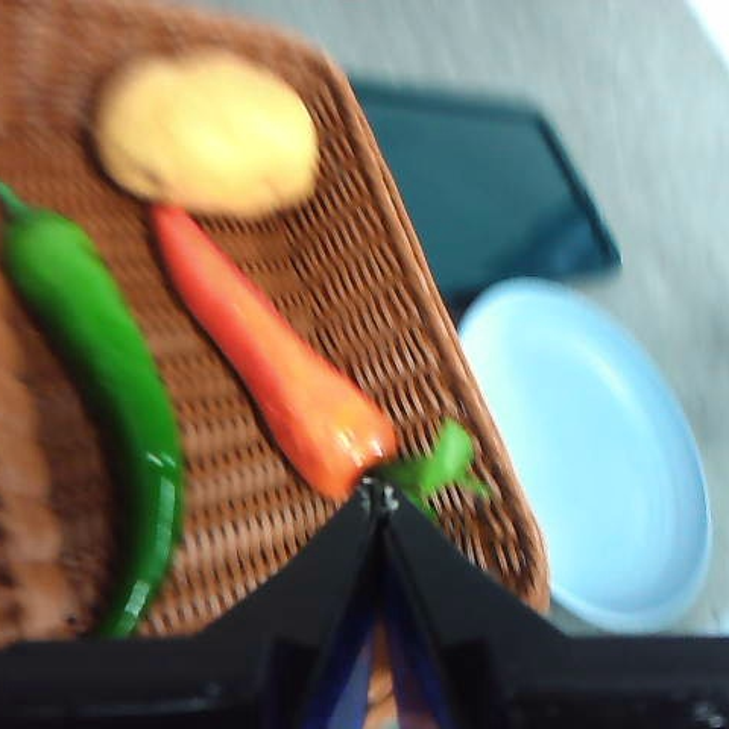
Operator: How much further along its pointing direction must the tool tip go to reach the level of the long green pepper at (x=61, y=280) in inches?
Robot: 5.1
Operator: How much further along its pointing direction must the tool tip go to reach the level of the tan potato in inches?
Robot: 7.2
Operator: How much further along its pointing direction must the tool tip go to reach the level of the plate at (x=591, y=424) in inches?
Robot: 11.5
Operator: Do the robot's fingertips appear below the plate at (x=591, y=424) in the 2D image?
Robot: yes
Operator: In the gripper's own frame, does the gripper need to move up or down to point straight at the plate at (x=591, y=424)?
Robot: down
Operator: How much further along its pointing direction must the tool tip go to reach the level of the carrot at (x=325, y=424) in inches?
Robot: 5.4
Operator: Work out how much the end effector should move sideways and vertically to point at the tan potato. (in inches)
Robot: left by 2.8 / up by 2.4
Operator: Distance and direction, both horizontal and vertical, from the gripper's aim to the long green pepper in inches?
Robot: left by 4.4 / up by 0.6
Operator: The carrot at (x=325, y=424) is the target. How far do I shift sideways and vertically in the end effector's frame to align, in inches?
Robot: left by 0.9 / down by 1.7
